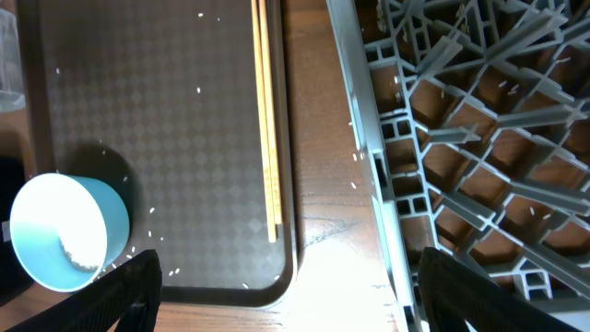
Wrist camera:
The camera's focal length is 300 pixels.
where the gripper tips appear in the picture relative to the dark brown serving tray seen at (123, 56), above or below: below
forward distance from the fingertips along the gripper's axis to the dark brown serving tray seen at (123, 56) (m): 0.264
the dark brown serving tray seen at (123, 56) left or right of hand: left
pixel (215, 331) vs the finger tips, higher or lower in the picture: lower
